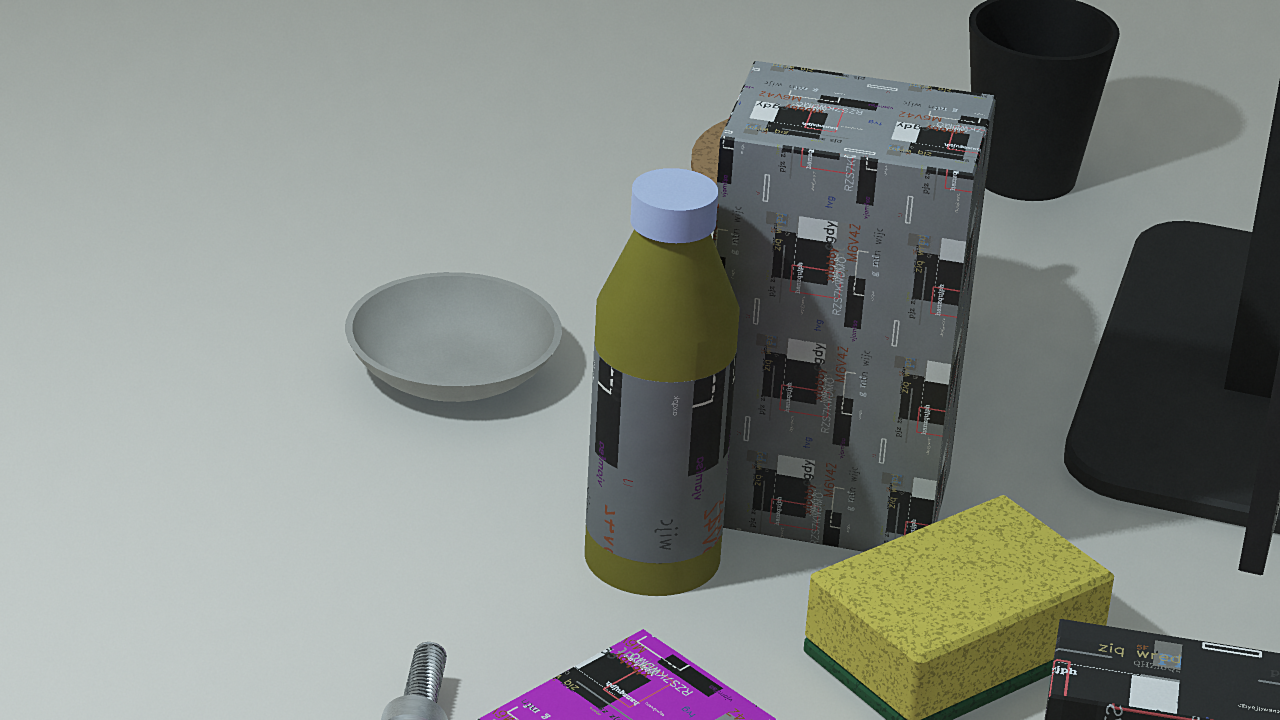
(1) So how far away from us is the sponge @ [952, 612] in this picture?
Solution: about 1.059 meters
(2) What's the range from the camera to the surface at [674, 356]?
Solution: about 1.063 meters
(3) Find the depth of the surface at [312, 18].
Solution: about 1.509 meters
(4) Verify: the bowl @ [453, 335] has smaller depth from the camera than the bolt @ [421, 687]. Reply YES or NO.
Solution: NO
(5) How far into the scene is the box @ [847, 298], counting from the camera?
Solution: about 1.092 meters
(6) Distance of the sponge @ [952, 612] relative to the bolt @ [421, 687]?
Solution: about 0.186 meters
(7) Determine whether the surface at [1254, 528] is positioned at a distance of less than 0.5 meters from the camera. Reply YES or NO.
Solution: NO
